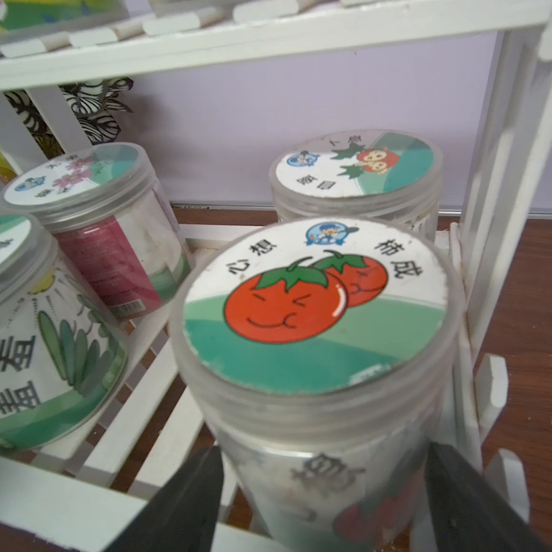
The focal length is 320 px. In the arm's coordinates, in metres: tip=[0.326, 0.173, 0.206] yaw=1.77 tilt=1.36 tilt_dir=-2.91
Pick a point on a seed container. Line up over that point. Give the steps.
Seed container: at (315, 302)
Where the gripper would land: (330, 468)
Error right in the image ≈ 0.001 m
Error up in the image ≈ 0.026 m
Image right, in the arm's axes = (cos(yaw), sin(yaw)) = (cos(1.77), sin(1.77)) = (-0.198, 0.980)
Image up, in the arm's axes = (-sin(yaw), cos(yaw)) = (-0.980, -0.198)
Move = error right * image right + error up * image up = 0.001 * (-0.198, 0.980) + 0.026 * (-0.980, -0.198) = (-0.026, -0.004) m
Goal = tip + move = (0.326, 0.173) + (-0.026, -0.004) = (0.300, 0.169) m
Distance to move = sqrt((-0.026)^2 + (-0.004)^2) = 0.026 m
Lined up already (within 0.02 m)? 0.026 >= 0.02, so no
